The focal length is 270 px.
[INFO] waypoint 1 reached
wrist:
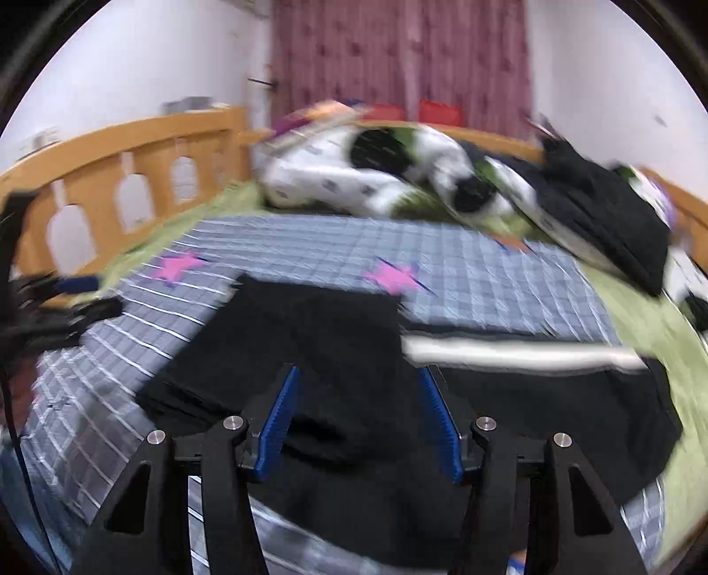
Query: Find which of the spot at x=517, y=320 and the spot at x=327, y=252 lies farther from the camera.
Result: The spot at x=327, y=252 is the farther one.
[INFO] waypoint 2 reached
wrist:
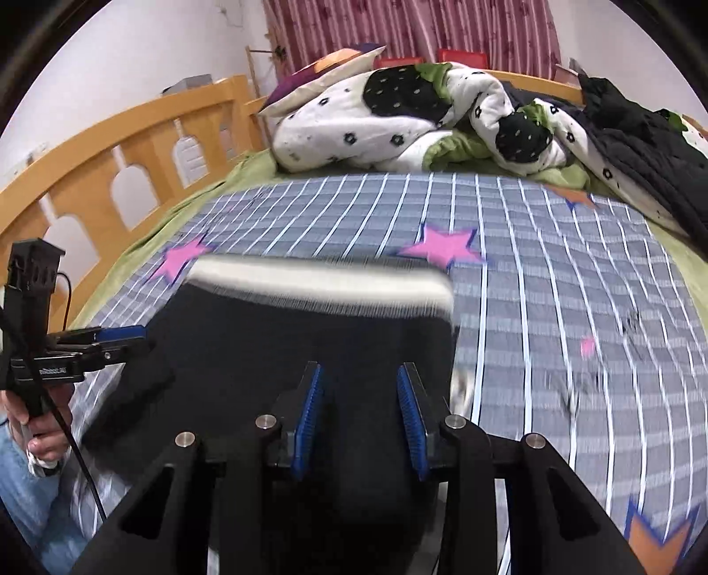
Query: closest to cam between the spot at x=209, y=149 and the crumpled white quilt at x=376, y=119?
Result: The nearer one is the crumpled white quilt at x=376, y=119.
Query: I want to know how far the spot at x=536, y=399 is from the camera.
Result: It's about 6.7 in away.
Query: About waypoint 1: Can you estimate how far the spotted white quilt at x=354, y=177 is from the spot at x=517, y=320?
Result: The distance is about 18.5 in.
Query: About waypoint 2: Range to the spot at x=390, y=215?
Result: About 15.6 in.
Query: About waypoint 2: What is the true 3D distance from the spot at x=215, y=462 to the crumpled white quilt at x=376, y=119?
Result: Just about 21.8 in.
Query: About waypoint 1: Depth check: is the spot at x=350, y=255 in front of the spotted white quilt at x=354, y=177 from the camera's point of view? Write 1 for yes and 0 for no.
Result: 1
